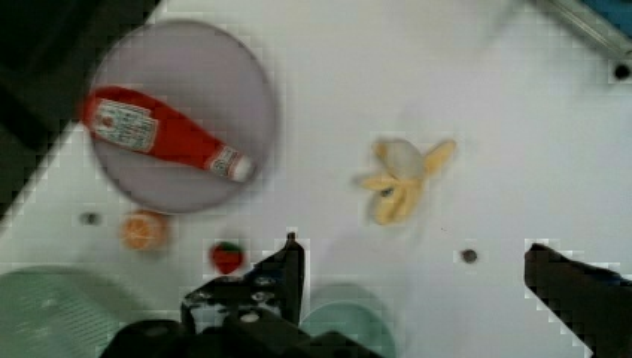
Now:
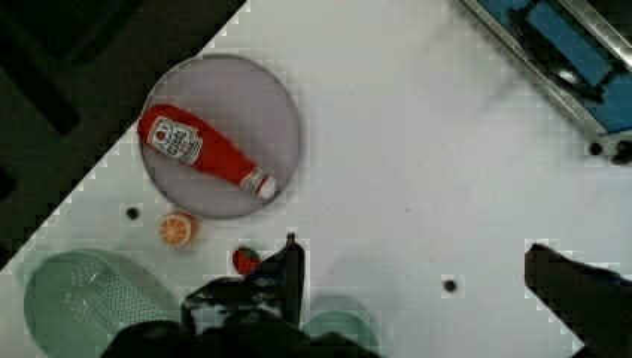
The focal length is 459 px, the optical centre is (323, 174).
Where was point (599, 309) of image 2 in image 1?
on the gripper
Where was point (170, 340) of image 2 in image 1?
on the gripper
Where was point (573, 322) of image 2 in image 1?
on the gripper
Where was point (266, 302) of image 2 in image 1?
on the gripper
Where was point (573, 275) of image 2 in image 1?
on the gripper
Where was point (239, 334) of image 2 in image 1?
on the gripper
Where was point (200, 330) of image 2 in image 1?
on the gripper
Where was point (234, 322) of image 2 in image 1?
on the gripper
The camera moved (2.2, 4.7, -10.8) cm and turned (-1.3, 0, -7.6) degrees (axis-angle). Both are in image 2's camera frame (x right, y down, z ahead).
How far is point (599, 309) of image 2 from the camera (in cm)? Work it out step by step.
Same point in image 1: it moves with the camera, so can't triangulate
Depth by eye ≈ 12.6 cm
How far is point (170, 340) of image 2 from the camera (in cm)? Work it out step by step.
Same point in image 1: it moves with the camera, so can't triangulate
Depth by eye ≈ 9.2 cm
